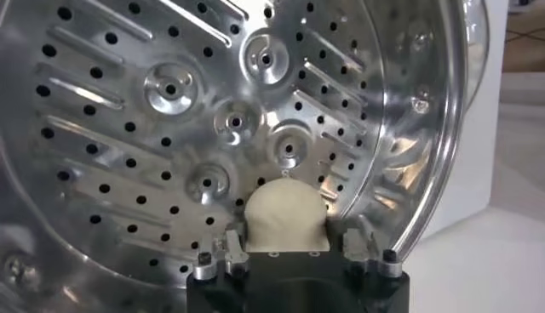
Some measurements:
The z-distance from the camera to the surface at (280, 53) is 21 centimeters.
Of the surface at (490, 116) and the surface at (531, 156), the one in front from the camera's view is the surface at (490, 116).
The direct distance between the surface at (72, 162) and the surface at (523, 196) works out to 85 centimeters.
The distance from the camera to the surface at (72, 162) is 18 centimeters.
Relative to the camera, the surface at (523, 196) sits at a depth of 64 centimeters.
